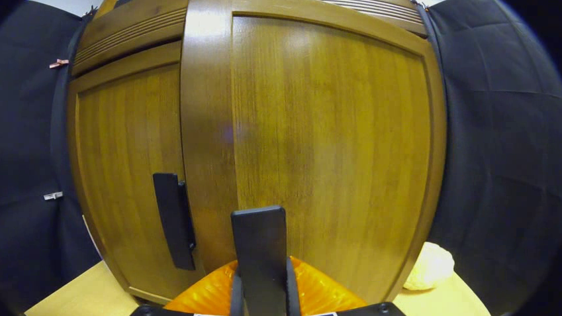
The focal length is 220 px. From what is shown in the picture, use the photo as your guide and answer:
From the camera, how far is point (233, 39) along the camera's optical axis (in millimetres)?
127

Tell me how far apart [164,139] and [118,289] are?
56.1 cm

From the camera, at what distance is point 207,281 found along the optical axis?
9.8 cm

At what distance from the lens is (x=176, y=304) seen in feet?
0.227

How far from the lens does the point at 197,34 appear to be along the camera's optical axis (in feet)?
0.377

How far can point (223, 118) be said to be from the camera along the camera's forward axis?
0.424ft

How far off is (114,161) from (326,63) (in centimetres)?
29.2

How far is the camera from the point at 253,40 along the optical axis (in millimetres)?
133

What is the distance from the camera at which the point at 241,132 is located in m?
0.141

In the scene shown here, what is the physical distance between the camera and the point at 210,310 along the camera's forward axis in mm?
69

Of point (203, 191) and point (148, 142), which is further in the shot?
point (148, 142)

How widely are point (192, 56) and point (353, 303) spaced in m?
0.184

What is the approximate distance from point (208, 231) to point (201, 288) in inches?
2.09

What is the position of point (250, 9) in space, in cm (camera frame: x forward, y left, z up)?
(12.2, 2.0, 12.7)

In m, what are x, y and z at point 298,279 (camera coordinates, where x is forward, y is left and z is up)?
(0.103, -0.012, -0.078)

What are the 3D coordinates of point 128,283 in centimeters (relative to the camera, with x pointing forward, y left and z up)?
(29.1, 32.5, -30.9)

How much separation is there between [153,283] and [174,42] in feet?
1.485

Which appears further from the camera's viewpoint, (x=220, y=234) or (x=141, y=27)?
(x=141, y=27)

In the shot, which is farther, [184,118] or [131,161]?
[131,161]

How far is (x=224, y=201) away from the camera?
138 millimetres

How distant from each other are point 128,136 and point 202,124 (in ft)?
0.575
